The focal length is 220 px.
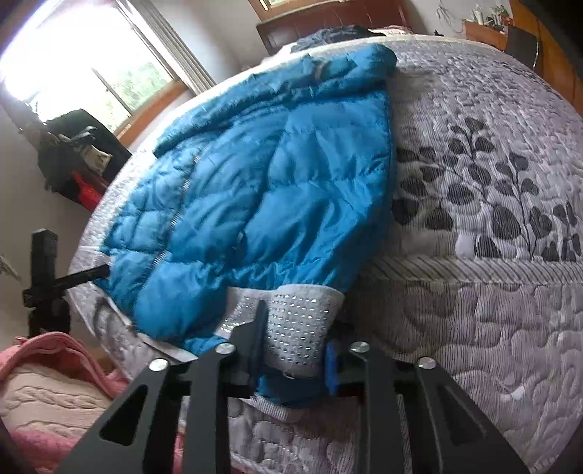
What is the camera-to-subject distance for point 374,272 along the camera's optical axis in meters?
0.127

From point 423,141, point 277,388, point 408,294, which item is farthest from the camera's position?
point 423,141

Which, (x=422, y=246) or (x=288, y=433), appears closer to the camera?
(x=288, y=433)

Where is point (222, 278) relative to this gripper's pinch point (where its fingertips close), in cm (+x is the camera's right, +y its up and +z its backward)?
(-4.3, 1.8, -0.2)

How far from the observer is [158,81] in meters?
1.478

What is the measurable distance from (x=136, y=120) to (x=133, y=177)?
1.415 m

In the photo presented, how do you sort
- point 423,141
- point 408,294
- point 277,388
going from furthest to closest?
point 423,141 > point 408,294 > point 277,388

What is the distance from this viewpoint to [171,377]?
0.060m

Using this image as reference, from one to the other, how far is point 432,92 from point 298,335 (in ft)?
1.023

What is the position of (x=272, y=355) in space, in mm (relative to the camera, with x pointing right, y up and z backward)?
(-8, -45, -86)

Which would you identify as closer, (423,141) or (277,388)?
(277,388)

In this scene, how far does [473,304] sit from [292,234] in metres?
0.113

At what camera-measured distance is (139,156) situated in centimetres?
63.4

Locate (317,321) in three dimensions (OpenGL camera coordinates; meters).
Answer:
(0.010, -0.029, -0.085)

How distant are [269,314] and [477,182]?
174 mm

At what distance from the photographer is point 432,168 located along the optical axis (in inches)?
5.64

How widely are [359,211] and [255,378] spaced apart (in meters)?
0.089

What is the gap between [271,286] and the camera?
11.9 centimetres

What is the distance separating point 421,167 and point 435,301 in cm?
10.5

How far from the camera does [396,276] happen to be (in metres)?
0.120

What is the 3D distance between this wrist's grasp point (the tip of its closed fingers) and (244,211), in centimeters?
7.0

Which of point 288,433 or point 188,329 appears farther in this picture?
point 188,329

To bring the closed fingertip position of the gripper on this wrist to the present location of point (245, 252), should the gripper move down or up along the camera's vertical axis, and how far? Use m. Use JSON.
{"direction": "up", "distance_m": 0.033}

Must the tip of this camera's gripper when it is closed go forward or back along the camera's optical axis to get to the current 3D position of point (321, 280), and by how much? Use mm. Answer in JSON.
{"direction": "back", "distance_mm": 31}

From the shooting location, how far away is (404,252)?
0.411 feet

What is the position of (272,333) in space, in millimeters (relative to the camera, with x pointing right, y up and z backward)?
(-8, -36, -90)

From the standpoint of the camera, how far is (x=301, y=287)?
91mm
